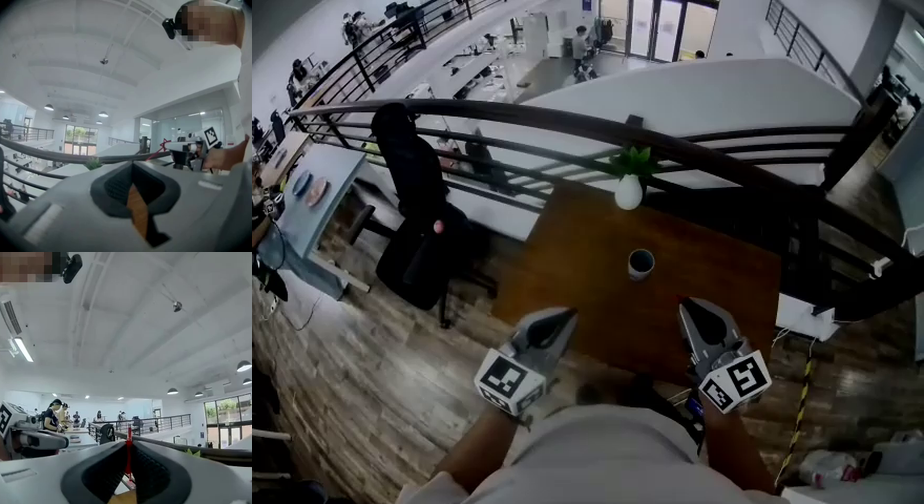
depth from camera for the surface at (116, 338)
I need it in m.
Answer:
3.63
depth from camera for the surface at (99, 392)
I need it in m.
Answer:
5.18
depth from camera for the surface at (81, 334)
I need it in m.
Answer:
3.13
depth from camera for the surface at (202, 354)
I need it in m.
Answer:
4.24
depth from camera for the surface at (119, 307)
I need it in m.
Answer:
2.50
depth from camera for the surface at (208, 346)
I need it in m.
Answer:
3.70
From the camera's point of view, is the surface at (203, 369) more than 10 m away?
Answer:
Nope.
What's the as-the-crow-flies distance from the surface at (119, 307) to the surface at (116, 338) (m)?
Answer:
1.22
